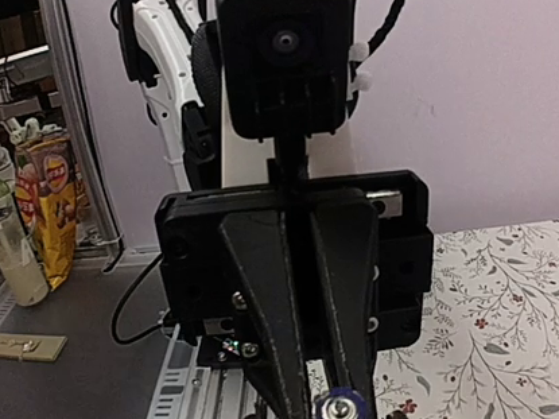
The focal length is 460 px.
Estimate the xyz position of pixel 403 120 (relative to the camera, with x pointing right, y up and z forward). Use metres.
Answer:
(0.201, 0.144, 0.719)

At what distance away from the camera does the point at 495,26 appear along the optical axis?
0.635 m

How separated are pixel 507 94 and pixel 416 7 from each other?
21.6 centimetres

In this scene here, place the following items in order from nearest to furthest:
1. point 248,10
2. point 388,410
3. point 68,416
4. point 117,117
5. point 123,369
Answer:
point 248,10
point 388,410
point 68,416
point 123,369
point 117,117

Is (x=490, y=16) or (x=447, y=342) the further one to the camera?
(x=490, y=16)

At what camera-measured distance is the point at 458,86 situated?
68.7 centimetres

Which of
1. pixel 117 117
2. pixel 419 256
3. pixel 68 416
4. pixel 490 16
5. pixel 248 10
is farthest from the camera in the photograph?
pixel 117 117

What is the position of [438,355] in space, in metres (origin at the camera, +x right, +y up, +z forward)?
(0.187, -0.176, 0.509)

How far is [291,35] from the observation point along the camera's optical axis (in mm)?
120

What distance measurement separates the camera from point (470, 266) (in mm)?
649

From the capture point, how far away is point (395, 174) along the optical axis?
17.2 centimetres

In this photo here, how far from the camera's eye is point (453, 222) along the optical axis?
31.38 inches

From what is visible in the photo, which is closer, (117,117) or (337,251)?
(337,251)

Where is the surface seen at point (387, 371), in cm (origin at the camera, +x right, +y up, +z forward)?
(12.3, -18.9, 50.3)

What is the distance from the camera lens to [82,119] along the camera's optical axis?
0.717 metres

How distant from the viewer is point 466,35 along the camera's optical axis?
0.648m

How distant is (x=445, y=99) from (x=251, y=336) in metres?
0.649

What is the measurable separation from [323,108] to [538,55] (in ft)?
2.297

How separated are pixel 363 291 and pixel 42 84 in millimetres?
897

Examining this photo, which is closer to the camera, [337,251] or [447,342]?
[337,251]

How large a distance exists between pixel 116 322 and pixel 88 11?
1.602 feet

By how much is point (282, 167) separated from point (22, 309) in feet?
2.408

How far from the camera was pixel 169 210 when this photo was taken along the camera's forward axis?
0.522ft
